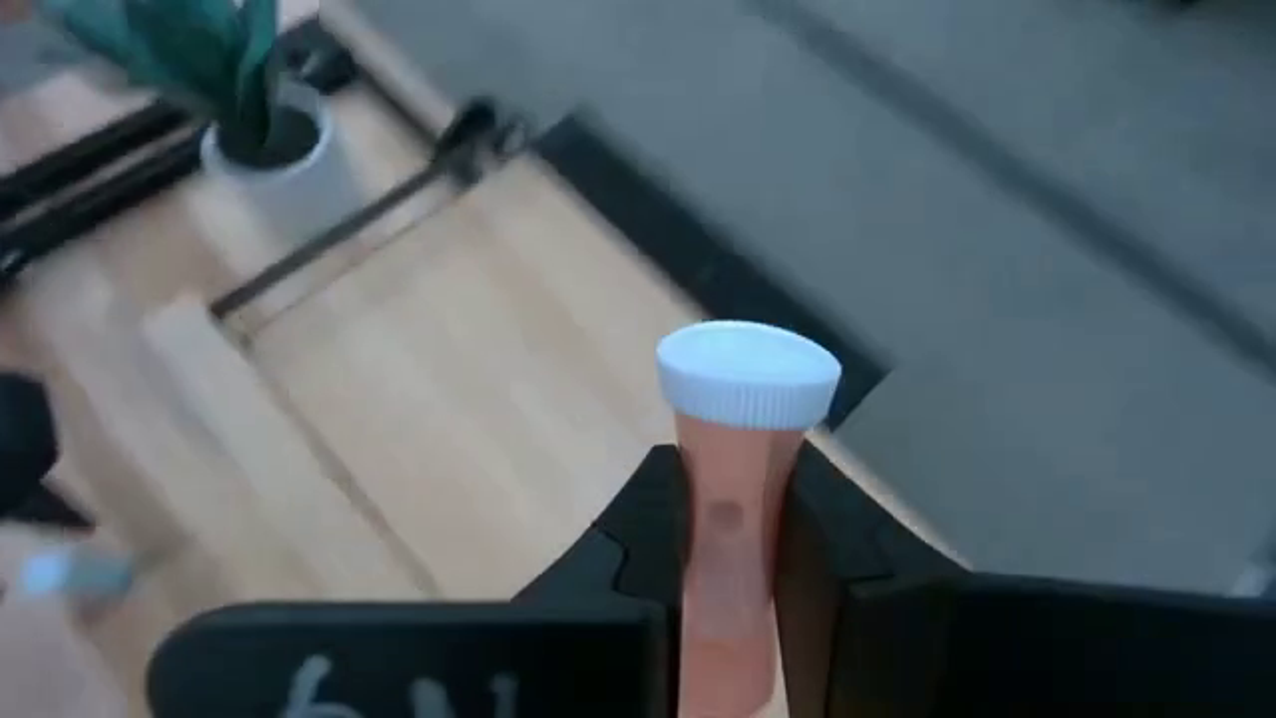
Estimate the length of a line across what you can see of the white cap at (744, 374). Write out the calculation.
True span ≈ 2.6 cm
Edge pixels: (656, 363), (838, 386)
Span in pixels = √((838 − 656)² + (386 − 363)²) = 183 px
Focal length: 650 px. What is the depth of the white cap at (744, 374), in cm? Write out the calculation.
Depth = focal length × true span / span in pixels = 650 × 2.6 / 183 = 9.2 cm
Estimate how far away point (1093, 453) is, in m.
1.35
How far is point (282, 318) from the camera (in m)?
0.36
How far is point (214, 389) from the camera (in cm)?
49.5
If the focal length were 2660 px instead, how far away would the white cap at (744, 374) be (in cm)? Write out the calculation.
Depth = focal length × true span / span in pixels = 2660 × 2.6 / 183 = 37.8 cm
